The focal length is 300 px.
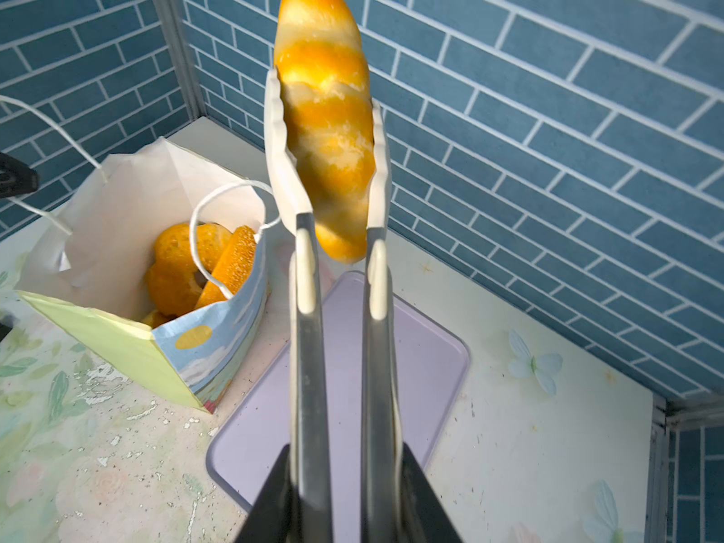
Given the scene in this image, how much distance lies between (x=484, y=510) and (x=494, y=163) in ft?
1.588

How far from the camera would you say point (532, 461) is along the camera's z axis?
0.493m

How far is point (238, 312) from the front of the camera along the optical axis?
0.299 metres

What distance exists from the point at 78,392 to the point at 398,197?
2.043ft

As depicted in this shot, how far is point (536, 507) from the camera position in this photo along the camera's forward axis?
45.8cm

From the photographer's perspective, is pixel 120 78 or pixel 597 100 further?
pixel 120 78

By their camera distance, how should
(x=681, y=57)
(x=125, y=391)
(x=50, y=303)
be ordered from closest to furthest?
(x=50, y=303) → (x=681, y=57) → (x=125, y=391)

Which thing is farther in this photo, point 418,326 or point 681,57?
point 418,326

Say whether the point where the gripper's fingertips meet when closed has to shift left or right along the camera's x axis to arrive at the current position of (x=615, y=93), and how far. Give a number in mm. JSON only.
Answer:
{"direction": "right", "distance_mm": 294}

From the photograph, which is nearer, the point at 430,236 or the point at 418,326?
the point at 418,326

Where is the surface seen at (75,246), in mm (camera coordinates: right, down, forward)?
(-268, -22, 268)

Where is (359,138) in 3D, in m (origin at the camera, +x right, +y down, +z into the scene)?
(-0.001, -0.056, 0.140)

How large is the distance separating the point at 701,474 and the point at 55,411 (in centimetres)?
101.3

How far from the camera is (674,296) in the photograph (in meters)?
0.485

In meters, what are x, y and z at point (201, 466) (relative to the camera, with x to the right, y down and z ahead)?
(-0.223, 0.254, 0.399)

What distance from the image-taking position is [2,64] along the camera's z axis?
0.466 meters

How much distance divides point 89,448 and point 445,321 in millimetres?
586

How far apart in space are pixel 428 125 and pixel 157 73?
626mm

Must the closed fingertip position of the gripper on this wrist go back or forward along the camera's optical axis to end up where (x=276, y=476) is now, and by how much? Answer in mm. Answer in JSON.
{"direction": "back", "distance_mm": 17}

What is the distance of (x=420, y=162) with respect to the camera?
56.6 cm

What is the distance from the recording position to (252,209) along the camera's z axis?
346mm

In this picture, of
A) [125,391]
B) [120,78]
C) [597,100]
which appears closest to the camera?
[597,100]

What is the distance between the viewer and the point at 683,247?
439mm

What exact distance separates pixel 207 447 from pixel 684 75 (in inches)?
26.91

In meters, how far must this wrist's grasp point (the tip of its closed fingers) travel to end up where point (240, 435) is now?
0.408

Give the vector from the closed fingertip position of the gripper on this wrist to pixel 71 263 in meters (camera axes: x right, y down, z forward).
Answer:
(-0.262, -0.061, 0.174)

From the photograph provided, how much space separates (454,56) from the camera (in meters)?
0.436
